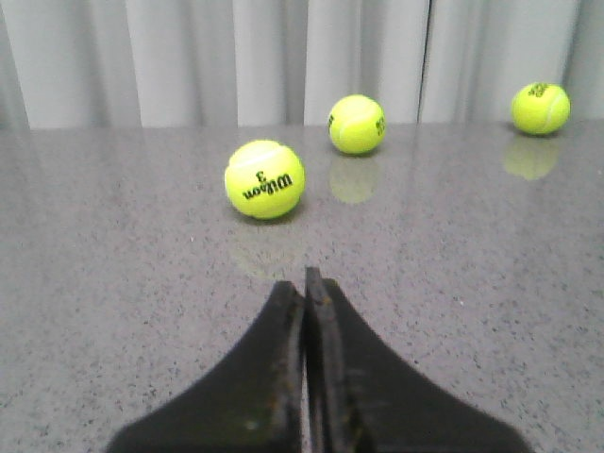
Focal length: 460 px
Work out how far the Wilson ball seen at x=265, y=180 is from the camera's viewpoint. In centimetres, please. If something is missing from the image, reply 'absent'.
37.3 centimetres.

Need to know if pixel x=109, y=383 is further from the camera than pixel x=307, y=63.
No.

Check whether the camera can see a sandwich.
No.

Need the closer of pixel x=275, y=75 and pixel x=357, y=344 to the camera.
Pixel x=357, y=344.

